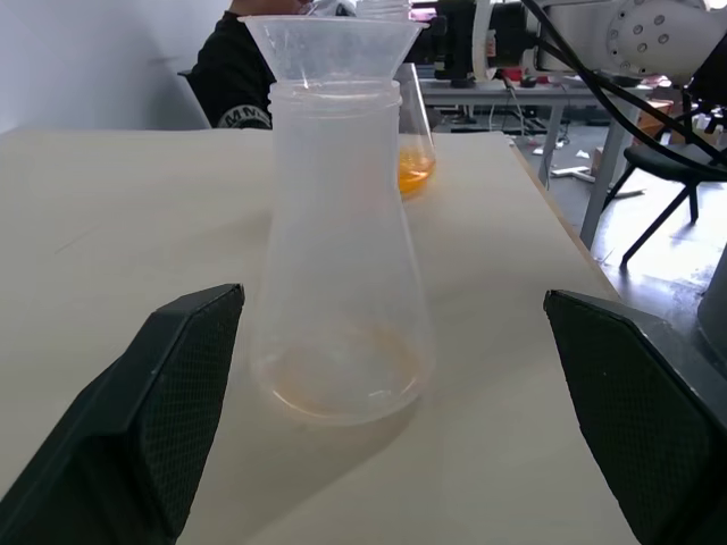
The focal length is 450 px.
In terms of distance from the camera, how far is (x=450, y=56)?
0.330m

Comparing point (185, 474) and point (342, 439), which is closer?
point (185, 474)

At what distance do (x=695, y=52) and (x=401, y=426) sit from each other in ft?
0.978

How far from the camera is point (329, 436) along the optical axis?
0.643ft

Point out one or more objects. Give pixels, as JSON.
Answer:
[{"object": "clear funnel", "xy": [333, 44]}]

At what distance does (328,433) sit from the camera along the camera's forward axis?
7.78 inches

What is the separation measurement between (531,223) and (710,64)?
15.8 centimetres

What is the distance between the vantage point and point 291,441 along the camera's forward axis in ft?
0.635

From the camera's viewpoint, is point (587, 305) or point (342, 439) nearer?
point (587, 305)

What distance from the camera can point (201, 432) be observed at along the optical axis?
7.4 cm

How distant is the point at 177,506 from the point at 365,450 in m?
0.134

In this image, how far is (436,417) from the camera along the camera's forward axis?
0.204 m

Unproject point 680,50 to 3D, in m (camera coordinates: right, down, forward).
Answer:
(0.205, -0.144, 0.283)

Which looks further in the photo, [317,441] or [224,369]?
[317,441]

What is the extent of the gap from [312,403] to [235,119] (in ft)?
2.715

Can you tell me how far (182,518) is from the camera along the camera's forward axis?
0.228ft

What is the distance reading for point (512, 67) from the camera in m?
0.330

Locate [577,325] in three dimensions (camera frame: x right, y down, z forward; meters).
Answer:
(0.043, 0.010, 0.089)
